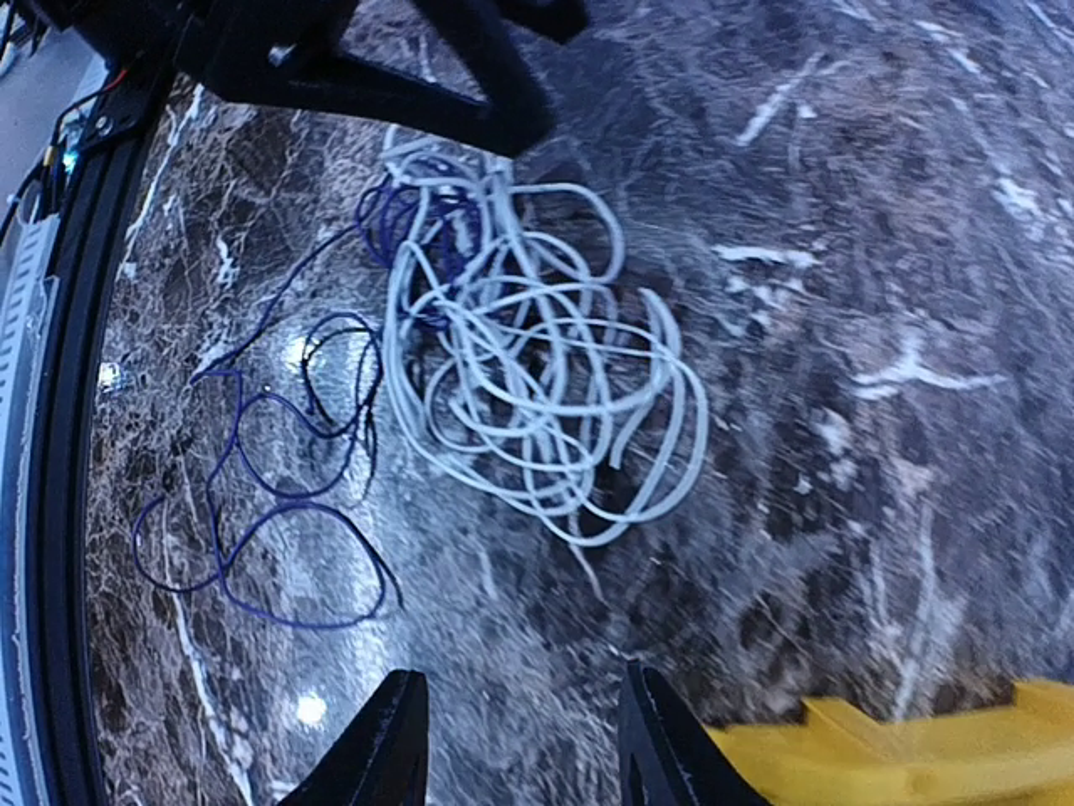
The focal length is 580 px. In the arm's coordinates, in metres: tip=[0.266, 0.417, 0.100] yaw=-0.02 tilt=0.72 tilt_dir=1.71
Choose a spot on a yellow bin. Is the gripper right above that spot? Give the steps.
Yellow bin: pixel (893, 771)
Where the gripper would land: (562, 631)
Offset right in the image ≈ 0.118 m
Offset up in the image ≈ -0.062 m
Image right, in the arm's axes = (cos(yaw), sin(yaw)) = (cos(-0.02), sin(-0.02)) = (1.000, -0.020)
Image up, in the arm's axes = (-sin(yaw), cos(yaw)) = (0.020, 1.000)
Move = offset right × image right + offset up × image up = 0.118 × (1.000, -0.020) + (-0.062) × (0.020, 1.000) = (0.117, -0.064) m
Goal = tip + move = (0.266, 0.417) + (0.117, -0.064) = (0.383, 0.353) m
Distance to move = √(0.117² + (-0.064)²) = 0.133 m
Lined up (within 0.02 m)? 0.133 ≥ 0.02, so no
